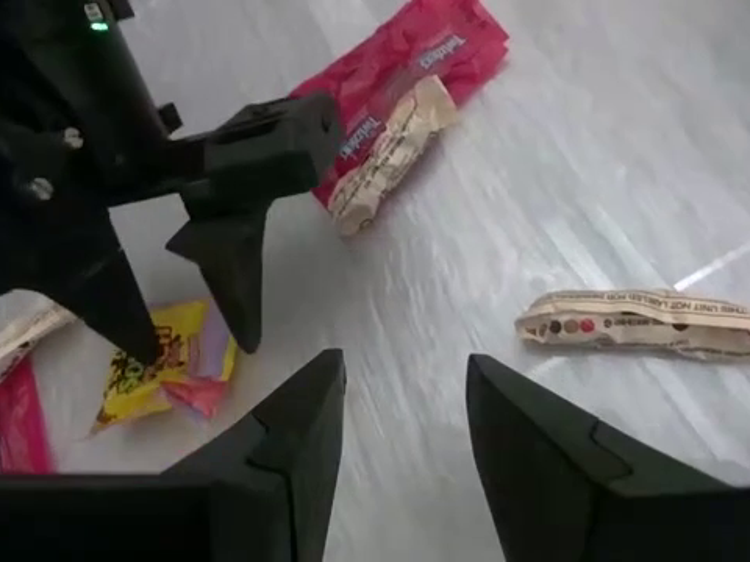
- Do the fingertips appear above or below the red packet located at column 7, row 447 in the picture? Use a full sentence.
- The fingertips appear above the red packet located at column 7, row 447 in the picture.
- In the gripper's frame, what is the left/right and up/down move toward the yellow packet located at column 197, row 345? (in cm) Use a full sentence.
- The alignment correction needed for the yellow packet located at column 197, row 345 in the gripper's frame is 8.8 centimeters left and 5.6 centimeters down.
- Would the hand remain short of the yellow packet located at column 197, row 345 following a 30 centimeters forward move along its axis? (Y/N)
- N
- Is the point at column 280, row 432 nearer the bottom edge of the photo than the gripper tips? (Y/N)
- Y.
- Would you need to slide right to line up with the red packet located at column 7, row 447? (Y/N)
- N
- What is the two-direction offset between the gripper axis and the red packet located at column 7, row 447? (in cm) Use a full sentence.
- The in-plane displacement from the gripper axis to the red packet located at column 7, row 447 amounts to 20.3 centimeters left and 12.3 centimeters down.
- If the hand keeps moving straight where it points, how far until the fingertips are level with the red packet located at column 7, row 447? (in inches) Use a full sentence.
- The fingertips would draw even with the red packet located at column 7, row 447 after a forward move of 5.0 inches.
